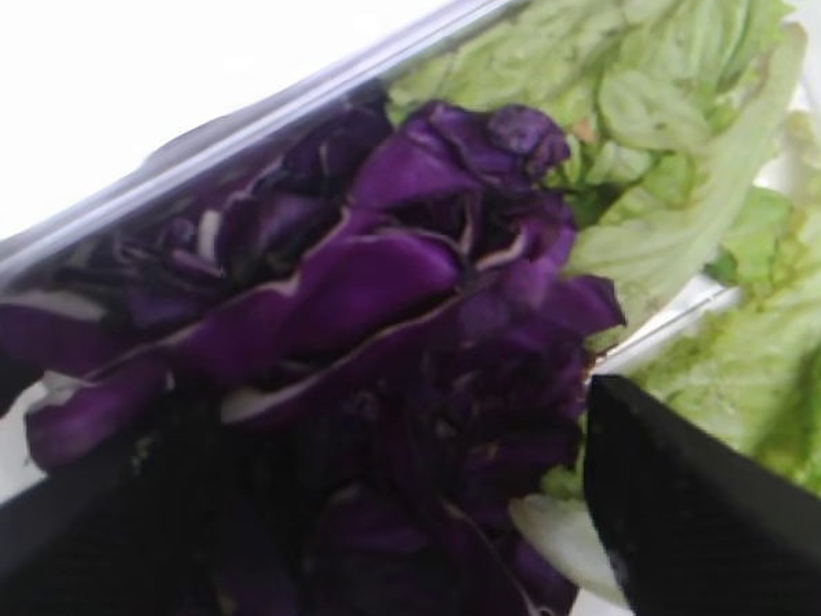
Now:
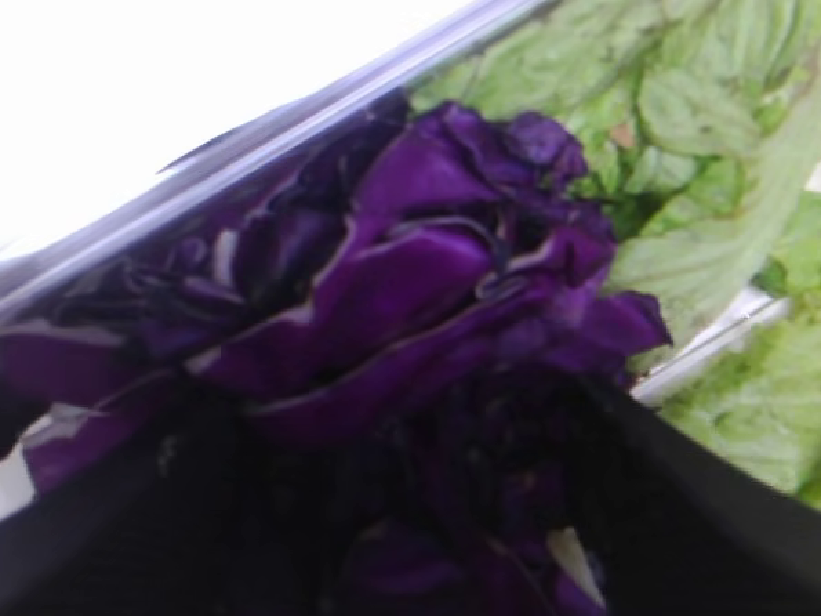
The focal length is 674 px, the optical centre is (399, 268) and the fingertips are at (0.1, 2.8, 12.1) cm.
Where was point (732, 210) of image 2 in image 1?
[682, 202]
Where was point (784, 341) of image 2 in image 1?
[733, 327]
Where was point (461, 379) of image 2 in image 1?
[431, 353]
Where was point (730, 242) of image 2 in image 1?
[682, 231]
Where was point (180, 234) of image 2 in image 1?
[169, 214]
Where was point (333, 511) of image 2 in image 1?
[306, 476]
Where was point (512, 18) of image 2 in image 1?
[483, 16]
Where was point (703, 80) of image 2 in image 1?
[659, 81]
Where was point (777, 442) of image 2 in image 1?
[723, 421]
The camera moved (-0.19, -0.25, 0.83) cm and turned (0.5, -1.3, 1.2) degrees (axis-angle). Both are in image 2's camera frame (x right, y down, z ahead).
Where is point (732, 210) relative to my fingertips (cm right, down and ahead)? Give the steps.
Match in image 1: (682, 202)
Lens distortion: small
Without the rotation = (682, 202) rotated by (-0.5, 1.3, -1.2) degrees = (699, 201)
Shift in x = 699 - 732 = -33 px
Pixels from centre = 699 - 399 = 300 px
Depth = (focal length * move right - pixels from centre * move ahead) / shift = (674 * (-0.19) - 300 * 0.83) / (-33) = (-128.06 - 249) / (-33) = -377.06 / (-33) = 11.4 cm
Right of the camera = (x - centre x) * depth / focal length = (732 - 399) * 11.4 / 674 = 5.6 cm
Down from the camera = (y - centre y) * depth / focal length = (210 - 268) * 11.4 / 674 = -1.0 cm
From the fingertips = (right, down, depth) - fingertips = (5.6, -1.0, 11.4) - (0.1, 2.8, 12.1) = (5.5, -3.8, -0.7) cm
Between the fingers? no
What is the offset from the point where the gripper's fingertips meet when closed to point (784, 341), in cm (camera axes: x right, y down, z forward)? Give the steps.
Match in image 1: (733, 327)
Lens distortion: small
Without the rotation = (733, 327) rotated by (-0.5, 1.3, -1.2) degrees = (754, 326)
Shift in x = 754 - 784 = -30 px
Pixels from centre = 754 - 399 = 355 px
Depth = (focal length * move right - pixels from centre * move ahead) / shift = (674 * (-0.19) - 355 * 0.83) / (-30) = (-128.06 - 294.65) / (-30) = -422.71 / (-30) = 14.1 cm
Right of the camera = (x - centre x) * depth / focal length = (784 - 399) * 14.1 / 674 = 8.1 cm
Down from the camera = (y - centre y) * depth / focal length = (341 - 268) * 14.1 / 674 = 1.5 cm
From the fingertips = (right, down, depth) - fingertips = (8.1, 1.5, 14.1) - (0.1, 2.8, 12.1) = (8.0, -1.3, 2.0) cm
Between the fingers? no
